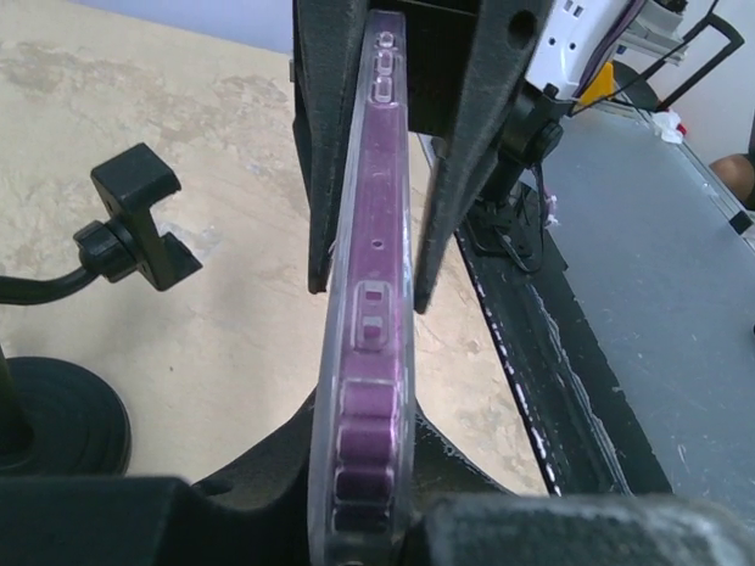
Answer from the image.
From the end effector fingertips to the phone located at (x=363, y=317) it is 8.9 centimetres.
